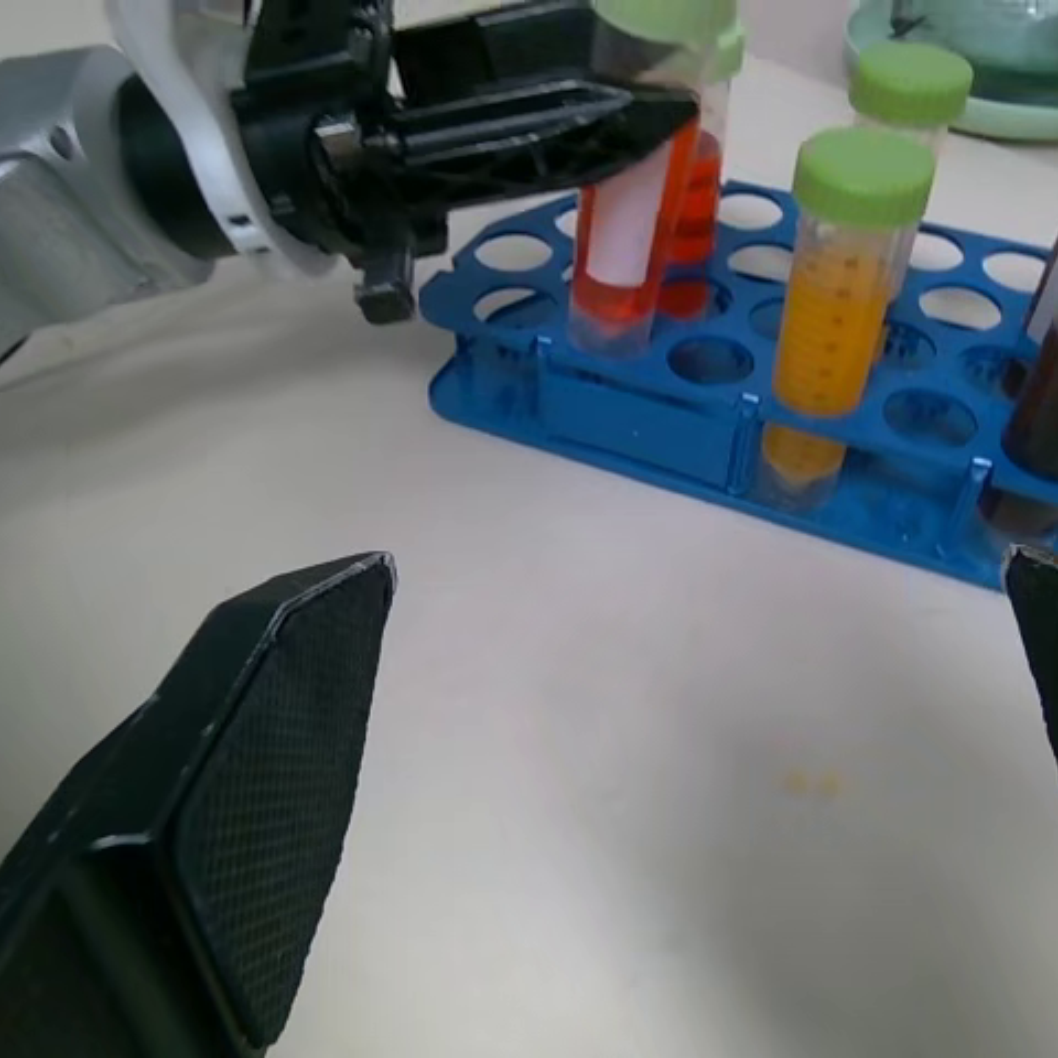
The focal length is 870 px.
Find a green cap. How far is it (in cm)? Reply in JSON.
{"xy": [862, 177], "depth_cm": 21.8}
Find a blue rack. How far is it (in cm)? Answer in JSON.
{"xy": [671, 417], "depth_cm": 28.9}
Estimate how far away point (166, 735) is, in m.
0.062
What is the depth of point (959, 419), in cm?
27.8
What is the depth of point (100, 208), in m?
0.227
